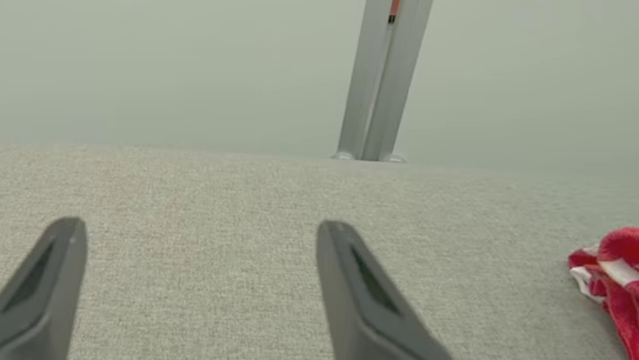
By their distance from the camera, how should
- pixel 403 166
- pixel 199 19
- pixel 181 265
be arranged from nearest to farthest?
pixel 181 265 < pixel 403 166 < pixel 199 19

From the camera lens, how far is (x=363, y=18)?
2.412ft

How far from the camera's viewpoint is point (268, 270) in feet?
1.05

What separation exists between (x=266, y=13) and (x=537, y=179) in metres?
0.37

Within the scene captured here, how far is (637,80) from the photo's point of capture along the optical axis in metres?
0.84

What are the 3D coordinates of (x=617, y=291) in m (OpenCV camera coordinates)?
(0.146, 0.056, 0.321)

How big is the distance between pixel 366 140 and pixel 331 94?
0.09 meters

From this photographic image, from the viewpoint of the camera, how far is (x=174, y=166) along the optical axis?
42.8 cm

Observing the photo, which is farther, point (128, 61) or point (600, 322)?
point (128, 61)

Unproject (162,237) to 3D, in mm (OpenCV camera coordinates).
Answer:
(-92, 34, 332)

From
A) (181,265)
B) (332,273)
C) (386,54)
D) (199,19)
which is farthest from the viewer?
(386,54)

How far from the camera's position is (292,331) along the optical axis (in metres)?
0.28

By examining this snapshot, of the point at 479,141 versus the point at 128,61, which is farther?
the point at 479,141

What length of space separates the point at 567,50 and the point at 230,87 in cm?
42.0

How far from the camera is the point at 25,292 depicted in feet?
0.26

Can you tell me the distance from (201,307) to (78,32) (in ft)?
1.71

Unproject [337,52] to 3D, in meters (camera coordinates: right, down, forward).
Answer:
(0.020, -0.160, 0.750)

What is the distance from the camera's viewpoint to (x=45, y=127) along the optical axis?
2.363ft

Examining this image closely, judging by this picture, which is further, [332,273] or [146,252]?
[146,252]

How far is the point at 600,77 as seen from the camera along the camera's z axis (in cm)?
82.5

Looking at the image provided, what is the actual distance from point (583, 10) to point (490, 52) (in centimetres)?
11.3

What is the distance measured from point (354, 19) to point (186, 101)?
231mm

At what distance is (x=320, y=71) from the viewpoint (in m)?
0.76
